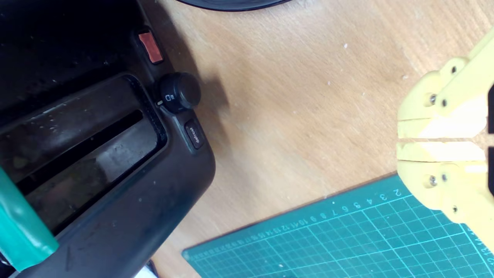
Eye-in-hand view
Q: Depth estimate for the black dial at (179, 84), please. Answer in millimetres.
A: I'd say 253 millimetres.
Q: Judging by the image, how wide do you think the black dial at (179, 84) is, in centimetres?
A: Around 3.8 centimetres, I'd say.
